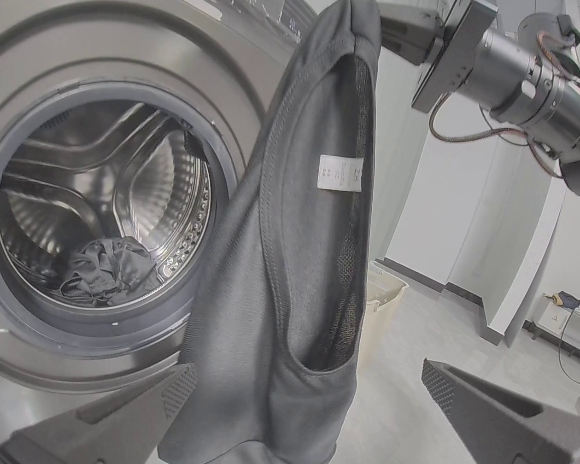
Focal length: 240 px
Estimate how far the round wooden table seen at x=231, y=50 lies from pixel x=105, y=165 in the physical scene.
I don't see the round wooden table anywhere in the frame.
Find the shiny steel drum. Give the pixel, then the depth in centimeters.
x=128, y=170, 44.8 centimeters
